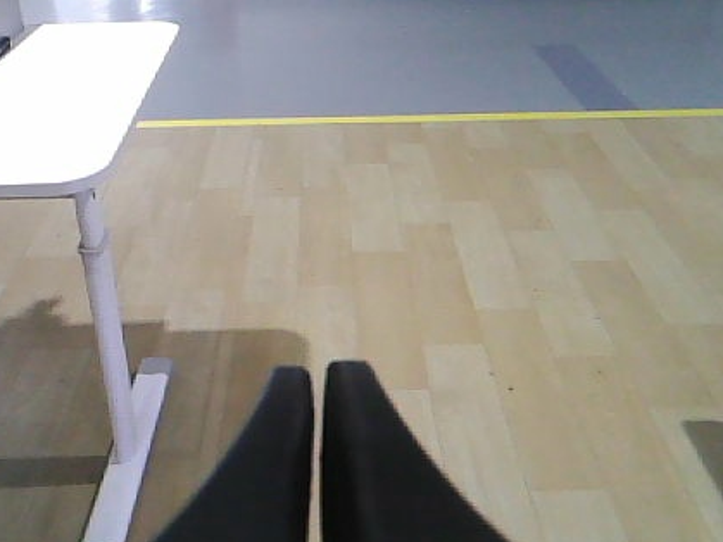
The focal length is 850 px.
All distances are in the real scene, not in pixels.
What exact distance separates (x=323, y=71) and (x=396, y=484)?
10.254 feet

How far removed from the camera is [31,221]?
2105 mm

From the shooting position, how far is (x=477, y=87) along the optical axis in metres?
2.970

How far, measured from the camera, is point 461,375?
5.284ft

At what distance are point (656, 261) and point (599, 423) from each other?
1.949 feet

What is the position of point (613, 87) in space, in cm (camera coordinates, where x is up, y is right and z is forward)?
(63.7, 87.0, 297.2)

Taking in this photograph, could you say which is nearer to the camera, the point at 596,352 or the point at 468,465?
the point at 468,465

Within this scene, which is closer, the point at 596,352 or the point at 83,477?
the point at 83,477

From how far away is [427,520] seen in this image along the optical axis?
0.080m

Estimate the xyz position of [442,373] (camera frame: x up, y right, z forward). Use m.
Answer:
(-0.190, 0.150, 1.615)

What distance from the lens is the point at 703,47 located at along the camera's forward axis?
3.343 m

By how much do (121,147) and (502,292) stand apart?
43.47 inches

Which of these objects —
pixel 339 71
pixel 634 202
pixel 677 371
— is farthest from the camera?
pixel 339 71

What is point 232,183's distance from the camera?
7.568 feet

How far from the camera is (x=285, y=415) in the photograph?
0.332 ft

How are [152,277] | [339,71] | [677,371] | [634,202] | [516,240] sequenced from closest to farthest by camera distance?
[677,371] → [152,277] → [516,240] → [634,202] → [339,71]

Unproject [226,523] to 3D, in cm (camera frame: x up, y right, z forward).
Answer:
(-2.3, -1.2, 8.0)

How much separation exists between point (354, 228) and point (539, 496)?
89.7cm

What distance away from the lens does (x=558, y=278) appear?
1.900 metres

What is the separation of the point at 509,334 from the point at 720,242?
65.4 centimetres

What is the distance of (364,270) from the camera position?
1.925 m

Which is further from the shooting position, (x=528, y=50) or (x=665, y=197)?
(x=528, y=50)

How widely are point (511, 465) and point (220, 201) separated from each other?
3.663ft
